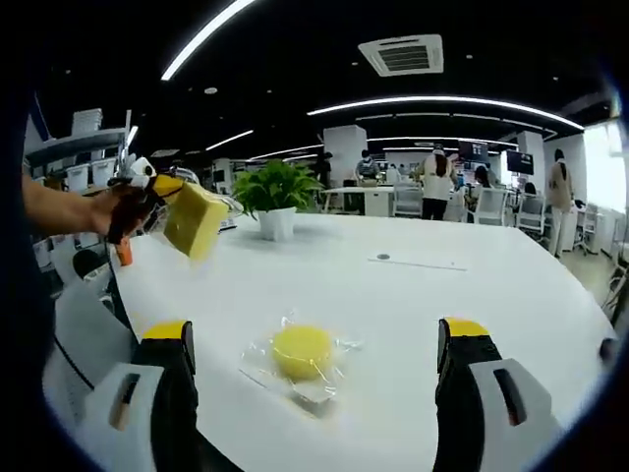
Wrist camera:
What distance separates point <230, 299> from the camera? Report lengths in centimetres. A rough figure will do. Looks like 42 centimetres.
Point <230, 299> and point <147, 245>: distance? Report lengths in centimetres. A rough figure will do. The distance is about 91 centimetres.
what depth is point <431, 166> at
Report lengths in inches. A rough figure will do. About 89 inches.
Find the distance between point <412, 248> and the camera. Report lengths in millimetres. The depth is 634 millimetres.
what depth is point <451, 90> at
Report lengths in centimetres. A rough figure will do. About 250 centimetres.
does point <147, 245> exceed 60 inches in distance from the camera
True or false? False
